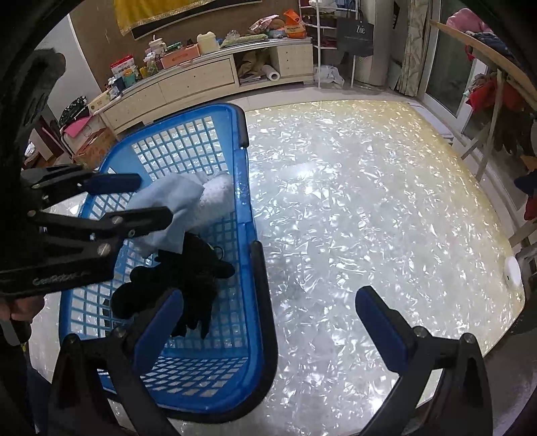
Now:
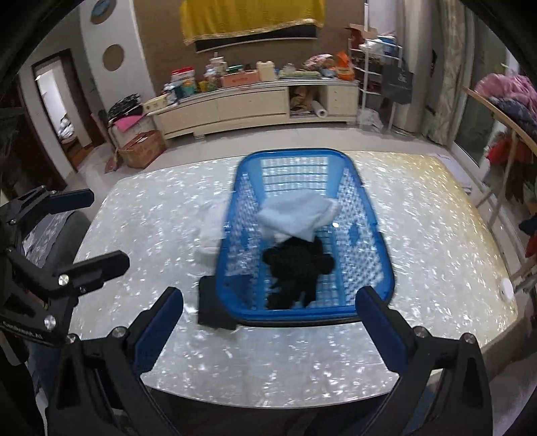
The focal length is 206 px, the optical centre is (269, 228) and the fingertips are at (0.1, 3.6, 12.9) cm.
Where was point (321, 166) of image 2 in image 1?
[208, 131]
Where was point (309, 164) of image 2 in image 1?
[195, 131]
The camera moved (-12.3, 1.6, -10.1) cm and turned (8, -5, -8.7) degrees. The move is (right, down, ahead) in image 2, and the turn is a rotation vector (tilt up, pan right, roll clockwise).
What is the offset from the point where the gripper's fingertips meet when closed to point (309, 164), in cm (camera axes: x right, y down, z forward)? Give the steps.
Same point in image 1: (195, 131)
Lens distortion: too large to triangulate
Depth ~ 33.2 cm
Right of the camera ~ 6.8 cm
Down from the camera ~ -10.8 cm
Offset = (right, down, depth) - fingertips = (6.8, -10.8, 33.2) - (0.1, 3.6, 12.9) = (6.7, -14.4, 20.3) cm
Between the fingers? no
